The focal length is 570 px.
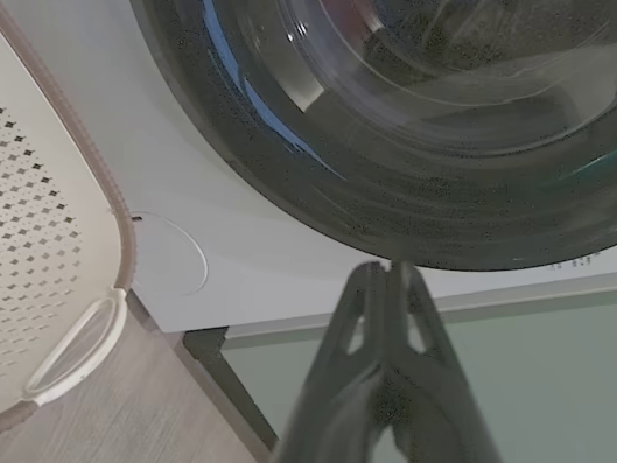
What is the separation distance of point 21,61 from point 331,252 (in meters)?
0.30

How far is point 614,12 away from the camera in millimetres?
379

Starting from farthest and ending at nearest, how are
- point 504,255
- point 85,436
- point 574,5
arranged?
point 85,436 > point 504,255 > point 574,5

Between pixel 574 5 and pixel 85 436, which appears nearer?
pixel 574 5

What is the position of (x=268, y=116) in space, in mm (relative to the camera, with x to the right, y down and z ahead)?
(-31, -91, 458)

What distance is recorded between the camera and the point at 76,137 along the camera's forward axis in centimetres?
49.5

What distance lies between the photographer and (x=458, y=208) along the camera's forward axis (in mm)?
464

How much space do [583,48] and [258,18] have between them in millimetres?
246

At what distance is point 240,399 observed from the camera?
31.28 inches

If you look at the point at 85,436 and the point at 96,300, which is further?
the point at 85,436

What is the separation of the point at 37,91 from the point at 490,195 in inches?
14.40

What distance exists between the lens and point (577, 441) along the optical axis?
643mm

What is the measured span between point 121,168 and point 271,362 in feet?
0.92

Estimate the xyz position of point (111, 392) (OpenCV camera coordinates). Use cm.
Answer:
(-21.6, 17.8, 68.1)

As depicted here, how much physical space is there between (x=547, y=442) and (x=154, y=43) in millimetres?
601

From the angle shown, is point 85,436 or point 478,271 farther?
point 85,436

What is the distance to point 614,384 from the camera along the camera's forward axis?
57.2 centimetres

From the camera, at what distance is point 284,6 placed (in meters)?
0.45

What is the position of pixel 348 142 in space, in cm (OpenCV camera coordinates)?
(3.1, -7.2, 46.2)

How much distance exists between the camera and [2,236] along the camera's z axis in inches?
21.53

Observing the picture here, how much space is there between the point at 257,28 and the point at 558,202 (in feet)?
0.89

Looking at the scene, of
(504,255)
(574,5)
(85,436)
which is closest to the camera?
(574,5)

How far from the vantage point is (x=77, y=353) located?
0.46 meters
